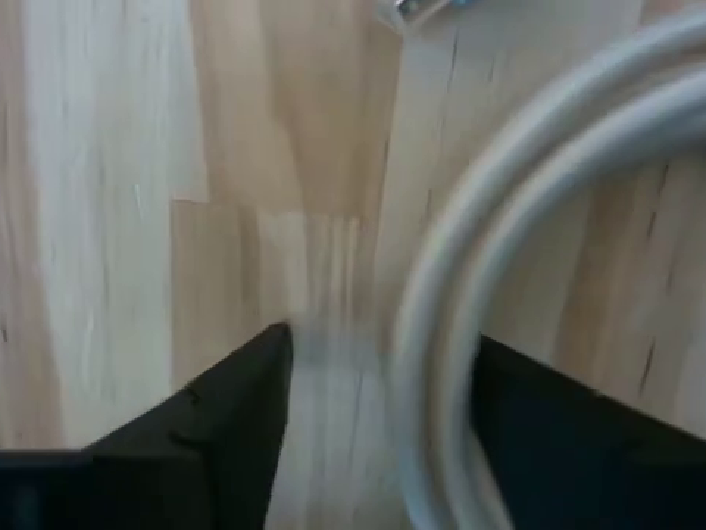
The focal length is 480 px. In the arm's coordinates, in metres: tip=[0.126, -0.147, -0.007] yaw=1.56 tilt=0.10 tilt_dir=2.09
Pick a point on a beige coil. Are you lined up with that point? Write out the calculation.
Beige coil: at (437, 427)
Going straight down, the gripper lands at: (376, 352)
Offset right in the image ≈ 0.009 m
Offset up in the image ≈ -0.007 m
Image right, in the arm's axes = (cos(yaw), sin(yaw)) = (cos(1.56), sin(1.56)) = (0.011, 1.000)
Image up, in the arm's axes = (-sin(yaw), cos(yaw)) = (-1.000, 0.011)
Move = offset right × image right + offset up × image up = 0.009 × (0.011, 1.000) + (-0.007) × (-1.000, 0.011) = (0.007, 0.009) m
Target = tip + move = (0.126, -0.147) + (0.007, 0.009) = (0.133, -0.138) m
Length of the move = √(0.007² + 0.009²) = 0.011 m
Lined up (within 0.02 m)? 0.011 < 0.02, so yes
